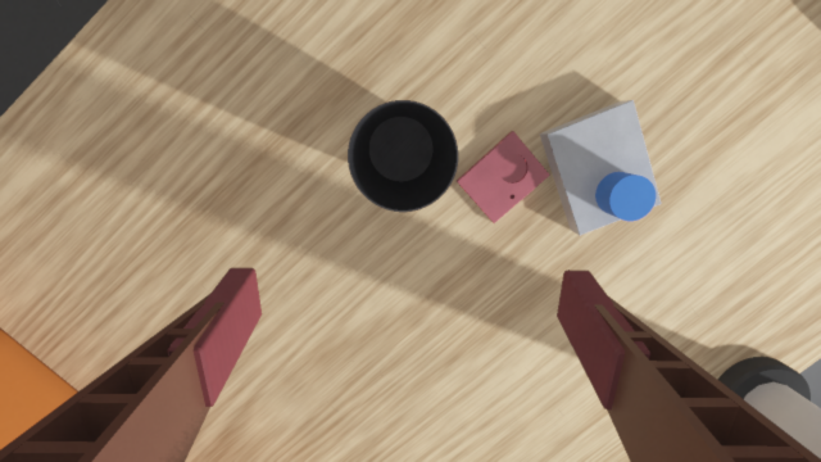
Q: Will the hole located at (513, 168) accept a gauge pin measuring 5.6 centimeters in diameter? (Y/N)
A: N
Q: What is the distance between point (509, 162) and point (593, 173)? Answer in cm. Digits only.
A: 7.0
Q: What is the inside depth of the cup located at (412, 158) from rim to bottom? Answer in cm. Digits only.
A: 10.0
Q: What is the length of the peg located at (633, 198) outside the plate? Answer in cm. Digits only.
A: 2.7
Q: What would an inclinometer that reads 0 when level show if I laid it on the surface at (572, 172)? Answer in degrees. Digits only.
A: 0
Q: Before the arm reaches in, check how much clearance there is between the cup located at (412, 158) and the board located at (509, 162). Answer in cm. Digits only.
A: 2.7
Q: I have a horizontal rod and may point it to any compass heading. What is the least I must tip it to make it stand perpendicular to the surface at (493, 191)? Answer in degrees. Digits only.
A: 90
